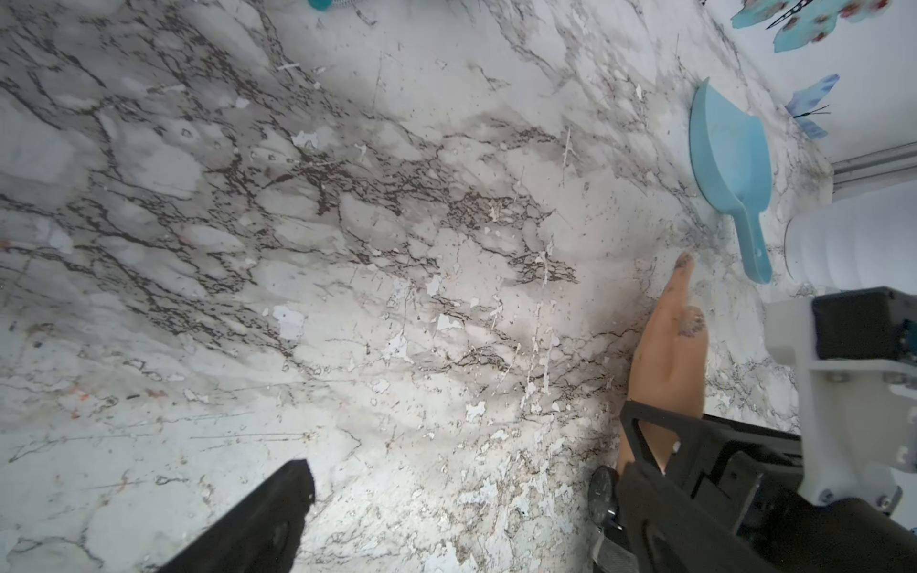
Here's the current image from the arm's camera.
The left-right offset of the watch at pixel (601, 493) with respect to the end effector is 10.8 centimeters to the right.
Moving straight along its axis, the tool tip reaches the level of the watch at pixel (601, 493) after 9.4 centimeters.
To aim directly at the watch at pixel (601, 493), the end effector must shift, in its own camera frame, down.
